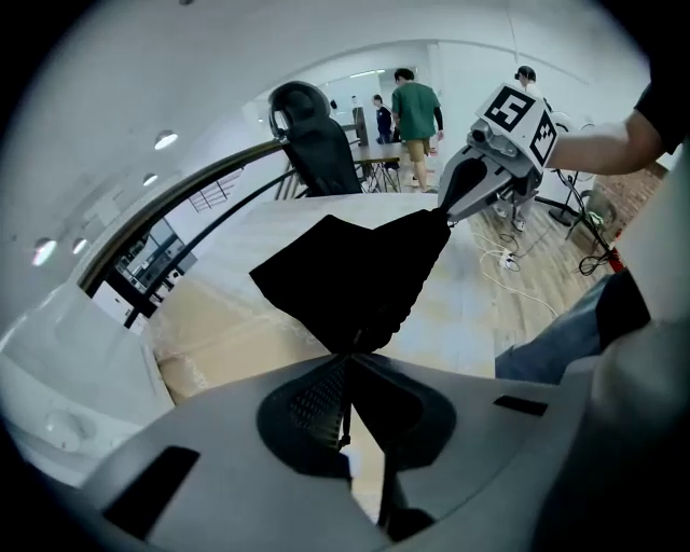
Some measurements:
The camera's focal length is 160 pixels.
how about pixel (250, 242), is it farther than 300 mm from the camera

Yes.

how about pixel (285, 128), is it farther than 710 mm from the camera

No.

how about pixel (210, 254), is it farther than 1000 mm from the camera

No.

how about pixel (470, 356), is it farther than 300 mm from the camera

No.

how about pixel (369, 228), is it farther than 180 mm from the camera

Yes.

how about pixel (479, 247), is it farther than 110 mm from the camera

Yes.

